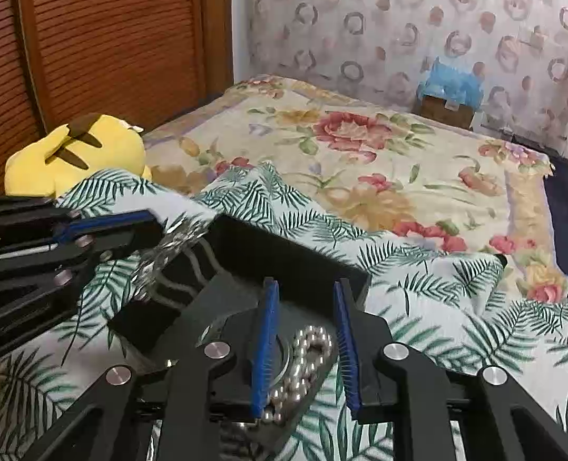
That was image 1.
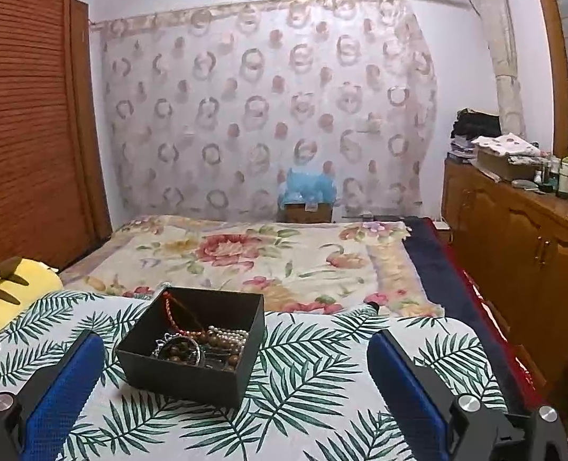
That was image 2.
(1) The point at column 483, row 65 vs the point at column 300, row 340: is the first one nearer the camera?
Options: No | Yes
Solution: No
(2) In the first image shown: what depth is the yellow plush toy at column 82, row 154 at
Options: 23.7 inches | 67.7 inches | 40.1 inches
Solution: 23.7 inches
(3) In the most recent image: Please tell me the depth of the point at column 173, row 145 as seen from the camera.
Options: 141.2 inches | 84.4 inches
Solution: 84.4 inches
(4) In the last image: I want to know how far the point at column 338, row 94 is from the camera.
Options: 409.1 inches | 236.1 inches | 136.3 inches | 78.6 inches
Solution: 78.6 inches
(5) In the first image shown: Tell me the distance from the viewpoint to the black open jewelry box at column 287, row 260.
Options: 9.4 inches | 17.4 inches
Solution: 9.4 inches
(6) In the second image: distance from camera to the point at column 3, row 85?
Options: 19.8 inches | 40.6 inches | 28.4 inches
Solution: 28.4 inches
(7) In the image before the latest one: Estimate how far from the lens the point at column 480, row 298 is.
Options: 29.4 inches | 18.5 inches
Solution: 18.5 inches
